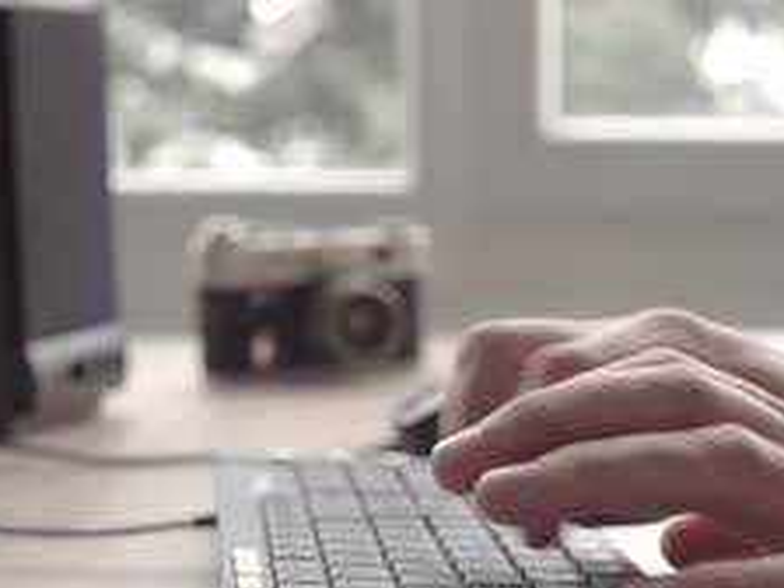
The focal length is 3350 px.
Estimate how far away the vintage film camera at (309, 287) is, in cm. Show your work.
Edges: (193, 296), (422, 296)
Actual span ~ 13.0 cm
Span in the image = 422 - 193 = 229 px
Depth = focal length * actual span / span in the image = 3350 * 13.0 / 229 = 190.2 cm
